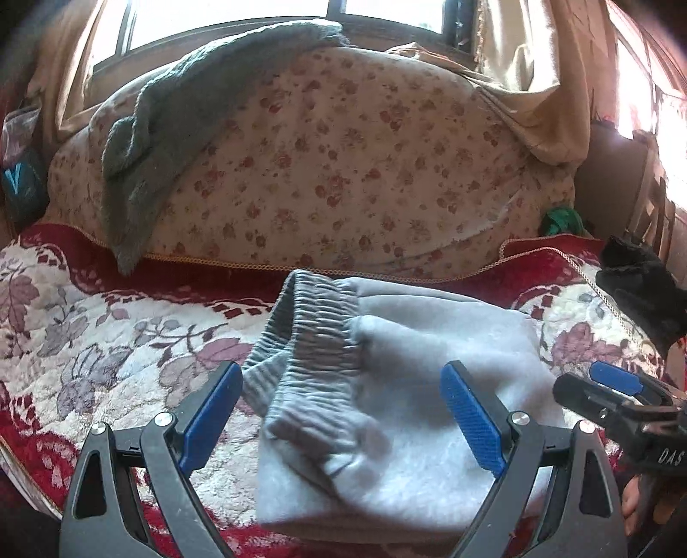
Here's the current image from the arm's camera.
ribbed waistband (x, y) ... [313, 343]
the floral cushion @ [343, 171] z distance from camera (inches) ... 19.0
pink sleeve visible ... No.
